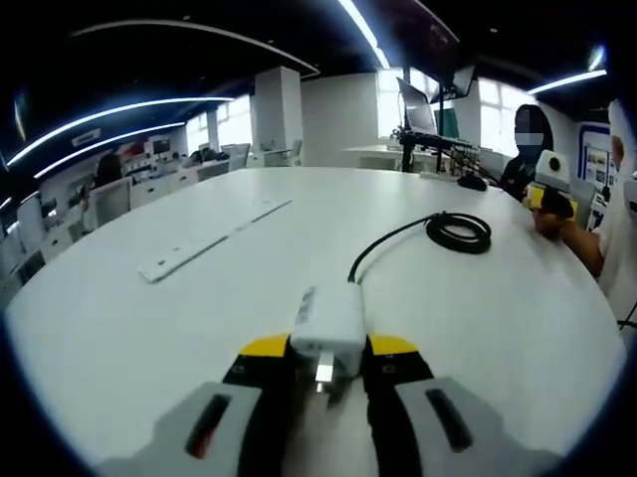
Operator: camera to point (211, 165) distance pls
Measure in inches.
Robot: Roughly 90.5 inches.
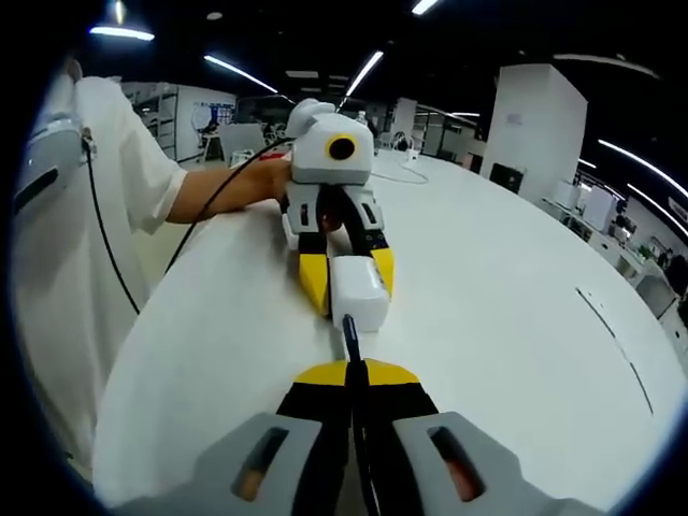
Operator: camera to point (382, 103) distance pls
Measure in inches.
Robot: Roughly 195.1 inches.
